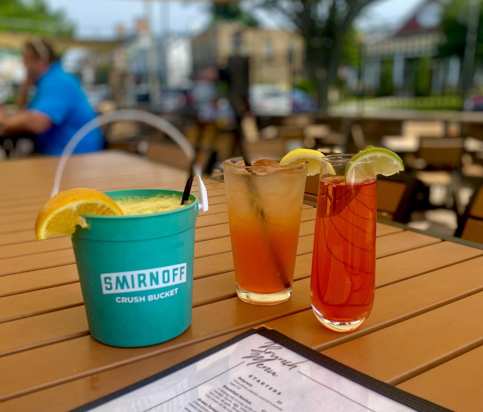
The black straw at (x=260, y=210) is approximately 0.006 metres in width.
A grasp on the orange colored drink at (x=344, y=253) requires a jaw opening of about 0.052 metres.
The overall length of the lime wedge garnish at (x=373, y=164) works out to 0.048 metres.
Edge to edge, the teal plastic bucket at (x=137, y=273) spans 0.134 metres.
